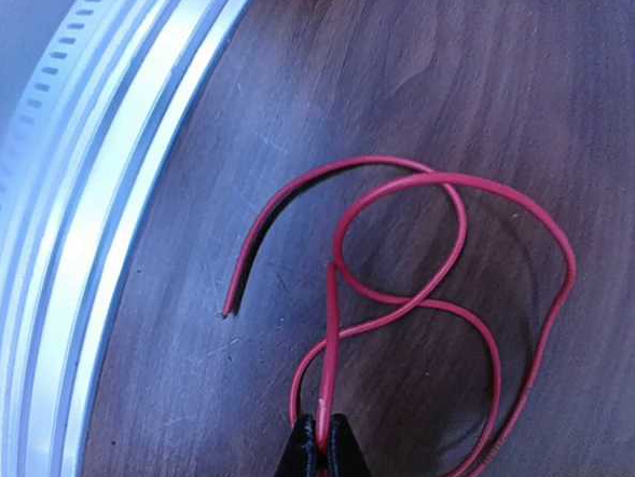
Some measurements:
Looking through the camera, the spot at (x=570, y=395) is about 5.2 in away.
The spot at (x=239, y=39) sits 6.3 in from the camera.
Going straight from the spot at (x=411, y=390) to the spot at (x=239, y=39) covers 7.0 in.
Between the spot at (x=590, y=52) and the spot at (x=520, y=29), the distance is 1.9 in.
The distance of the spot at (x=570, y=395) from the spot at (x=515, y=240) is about 3.2 in.
